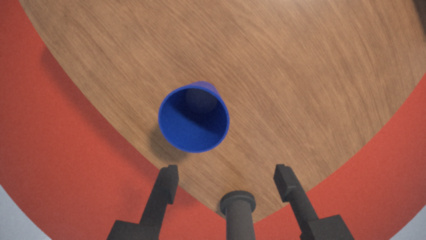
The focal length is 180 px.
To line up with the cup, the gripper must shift left.
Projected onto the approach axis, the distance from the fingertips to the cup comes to nineteen centimetres.
